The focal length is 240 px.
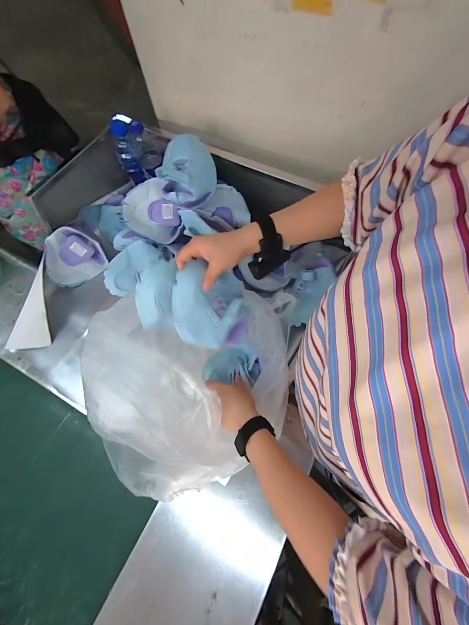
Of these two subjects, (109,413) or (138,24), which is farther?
(138,24)

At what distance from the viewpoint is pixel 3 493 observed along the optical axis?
53.9 centimetres

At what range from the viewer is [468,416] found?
0.146m

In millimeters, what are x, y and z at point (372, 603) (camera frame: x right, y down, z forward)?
(110, 231, 194)

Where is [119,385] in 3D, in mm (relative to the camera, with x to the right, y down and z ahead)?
(-184, 117, 389)

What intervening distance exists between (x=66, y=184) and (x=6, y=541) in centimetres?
80.1

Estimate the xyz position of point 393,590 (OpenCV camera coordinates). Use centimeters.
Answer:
(12.3, 21.6, 18.9)

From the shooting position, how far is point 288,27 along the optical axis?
39.0 centimetres

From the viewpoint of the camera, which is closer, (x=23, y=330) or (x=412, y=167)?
(x=412, y=167)

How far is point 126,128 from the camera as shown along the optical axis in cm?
59.3

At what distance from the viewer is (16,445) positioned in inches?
22.72

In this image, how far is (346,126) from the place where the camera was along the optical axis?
459 mm

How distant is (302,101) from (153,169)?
403mm

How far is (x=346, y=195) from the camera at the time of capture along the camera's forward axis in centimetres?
34.3

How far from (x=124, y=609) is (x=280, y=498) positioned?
0.428m

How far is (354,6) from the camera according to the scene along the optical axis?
0.335 m

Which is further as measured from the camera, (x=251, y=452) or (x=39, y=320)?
(x=39, y=320)

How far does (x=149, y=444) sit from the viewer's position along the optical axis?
39.1 cm

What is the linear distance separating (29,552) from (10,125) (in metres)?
0.884

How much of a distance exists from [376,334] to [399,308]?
26 mm

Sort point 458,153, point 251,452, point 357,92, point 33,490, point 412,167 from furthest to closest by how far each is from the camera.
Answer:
point 33,490 → point 357,92 → point 251,452 → point 412,167 → point 458,153

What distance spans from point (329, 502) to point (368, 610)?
104 millimetres

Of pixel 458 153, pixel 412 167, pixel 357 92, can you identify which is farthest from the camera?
pixel 357 92
